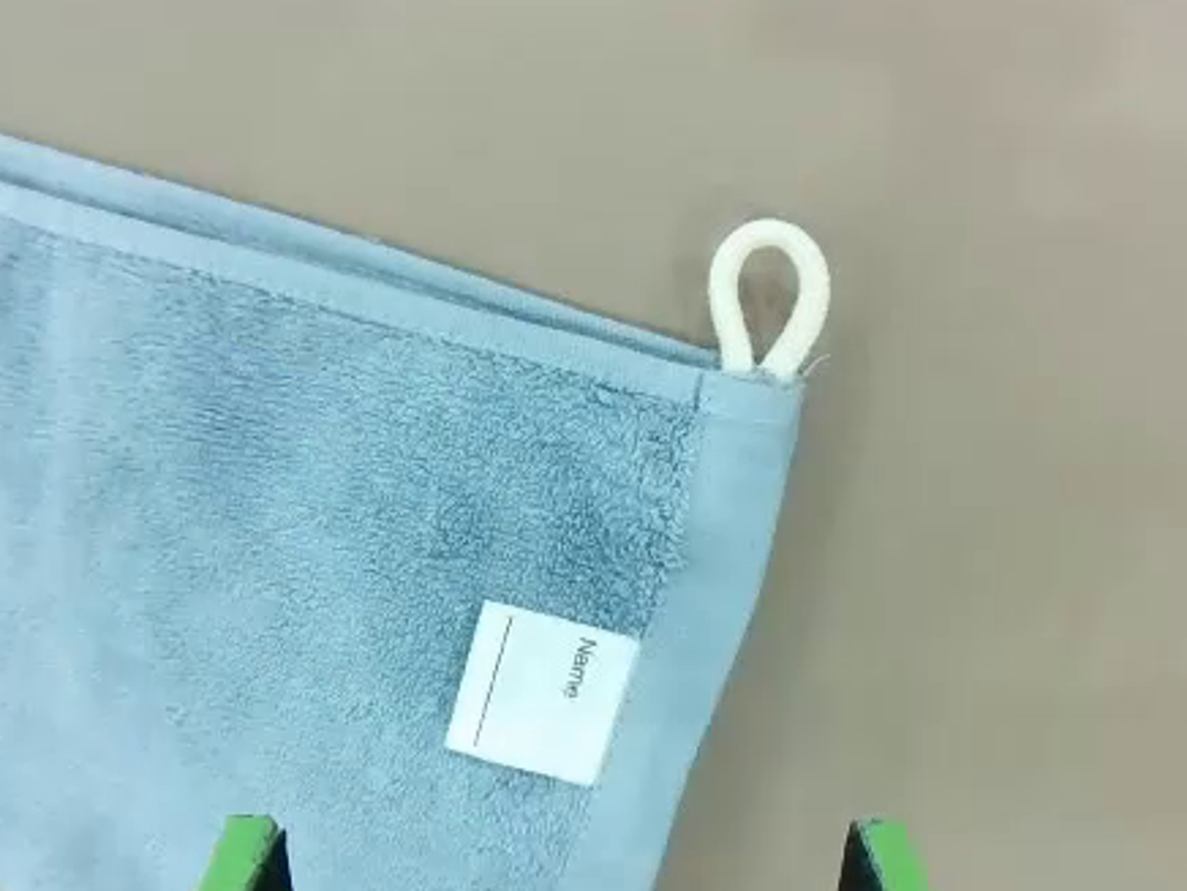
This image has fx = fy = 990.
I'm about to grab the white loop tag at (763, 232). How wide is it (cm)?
2.4 cm.

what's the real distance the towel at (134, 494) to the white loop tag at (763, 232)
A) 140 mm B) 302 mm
A

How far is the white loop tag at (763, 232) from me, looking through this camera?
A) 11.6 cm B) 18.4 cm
B

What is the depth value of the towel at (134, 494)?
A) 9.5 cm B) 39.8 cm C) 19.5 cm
C

